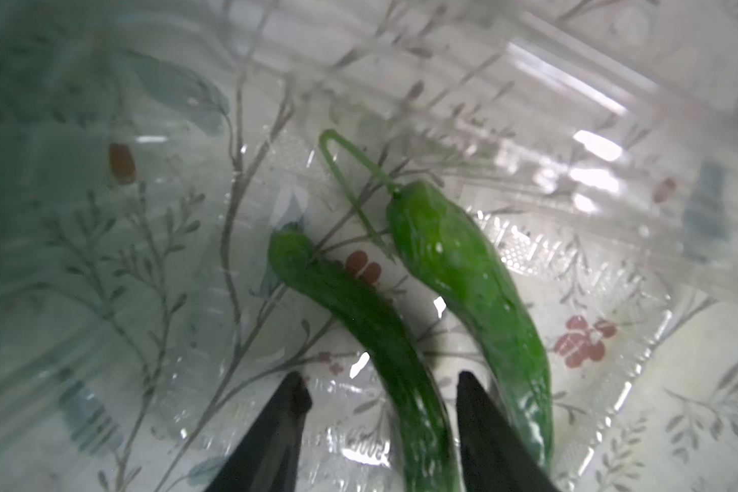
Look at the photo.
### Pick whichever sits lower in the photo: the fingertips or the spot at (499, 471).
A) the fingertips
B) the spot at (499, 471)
B

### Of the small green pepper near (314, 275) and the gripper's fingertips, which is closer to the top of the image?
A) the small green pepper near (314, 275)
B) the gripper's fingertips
A

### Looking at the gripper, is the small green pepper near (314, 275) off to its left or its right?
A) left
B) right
A

